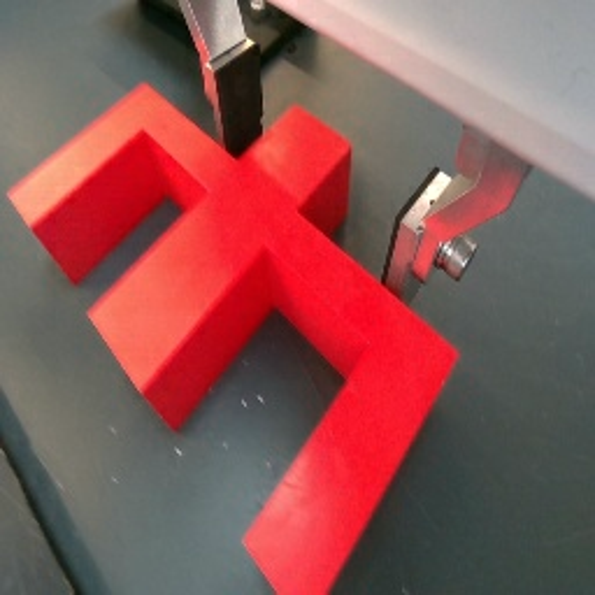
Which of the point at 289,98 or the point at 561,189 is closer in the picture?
the point at 561,189

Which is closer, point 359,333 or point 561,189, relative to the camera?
point 359,333

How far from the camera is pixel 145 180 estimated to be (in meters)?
0.163

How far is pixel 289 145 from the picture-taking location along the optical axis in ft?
0.461

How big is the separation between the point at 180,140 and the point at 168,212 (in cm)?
3.4

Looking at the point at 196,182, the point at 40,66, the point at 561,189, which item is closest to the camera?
the point at 196,182

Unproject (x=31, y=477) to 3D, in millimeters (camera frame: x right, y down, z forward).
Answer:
(-91, 48, 126)

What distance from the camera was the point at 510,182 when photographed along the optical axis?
85 mm

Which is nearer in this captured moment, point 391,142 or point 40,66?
point 391,142

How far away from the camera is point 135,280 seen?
0.120 m

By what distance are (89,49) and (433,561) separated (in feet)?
0.924

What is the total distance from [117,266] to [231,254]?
70 mm

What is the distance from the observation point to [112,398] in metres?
0.136

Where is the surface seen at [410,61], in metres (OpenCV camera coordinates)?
(0.022, -0.033, 0.066)

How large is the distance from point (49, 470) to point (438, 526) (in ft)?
0.431

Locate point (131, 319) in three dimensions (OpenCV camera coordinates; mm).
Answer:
(-50, 5, 114)

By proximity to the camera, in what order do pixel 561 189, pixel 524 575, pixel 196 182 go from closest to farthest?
1. pixel 524 575
2. pixel 196 182
3. pixel 561 189

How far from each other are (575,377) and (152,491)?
15.0cm

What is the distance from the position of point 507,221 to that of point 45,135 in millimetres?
241

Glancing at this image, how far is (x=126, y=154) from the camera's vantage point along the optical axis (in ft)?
0.492

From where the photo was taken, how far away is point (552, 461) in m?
0.116

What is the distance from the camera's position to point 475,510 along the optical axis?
112mm

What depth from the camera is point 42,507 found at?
12.2cm
